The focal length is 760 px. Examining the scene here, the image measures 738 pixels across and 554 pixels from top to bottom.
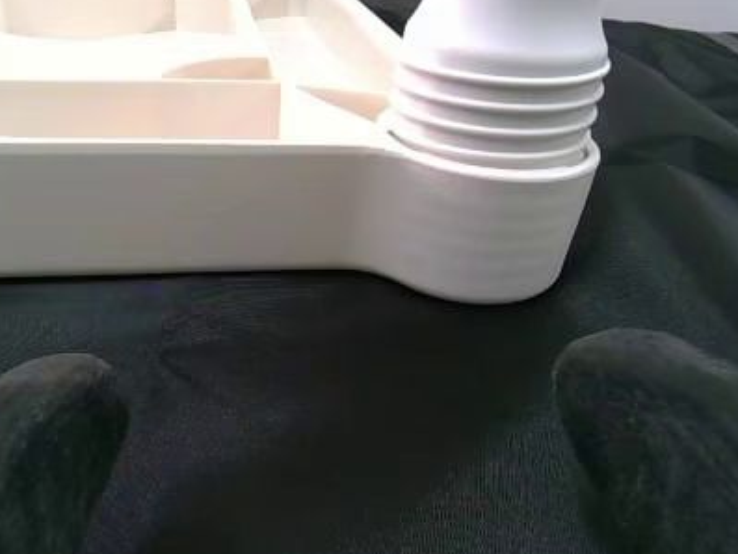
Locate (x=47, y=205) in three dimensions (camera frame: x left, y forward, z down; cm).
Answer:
(6.9, 15.6, -1.6)

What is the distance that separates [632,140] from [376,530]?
0.647ft

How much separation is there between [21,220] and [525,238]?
110 millimetres

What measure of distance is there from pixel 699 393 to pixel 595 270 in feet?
0.396

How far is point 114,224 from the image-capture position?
16.1 centimetres

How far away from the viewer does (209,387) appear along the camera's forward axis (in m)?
0.143

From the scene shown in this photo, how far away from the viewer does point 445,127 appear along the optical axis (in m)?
0.161

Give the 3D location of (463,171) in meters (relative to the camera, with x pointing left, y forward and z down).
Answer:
(-0.019, 0.161, -0.022)

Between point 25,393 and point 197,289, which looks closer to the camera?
point 25,393

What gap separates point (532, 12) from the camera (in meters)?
0.154

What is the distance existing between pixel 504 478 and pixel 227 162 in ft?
0.277

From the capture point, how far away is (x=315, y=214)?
0.172 meters

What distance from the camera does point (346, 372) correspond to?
0.153 m

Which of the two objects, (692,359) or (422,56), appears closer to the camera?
(692,359)

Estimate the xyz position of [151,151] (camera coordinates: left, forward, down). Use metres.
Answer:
(0.045, 0.154, -0.026)

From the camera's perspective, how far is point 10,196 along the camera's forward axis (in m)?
0.152

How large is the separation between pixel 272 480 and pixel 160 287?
0.063 metres

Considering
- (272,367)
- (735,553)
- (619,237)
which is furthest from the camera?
(619,237)

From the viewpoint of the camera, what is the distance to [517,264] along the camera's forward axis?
172 mm

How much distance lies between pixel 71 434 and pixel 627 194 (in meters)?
0.192

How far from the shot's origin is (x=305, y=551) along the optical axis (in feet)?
0.375

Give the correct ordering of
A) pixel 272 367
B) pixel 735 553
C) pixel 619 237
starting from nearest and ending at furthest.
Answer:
pixel 735 553 < pixel 272 367 < pixel 619 237

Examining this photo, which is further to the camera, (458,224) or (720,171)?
(720,171)
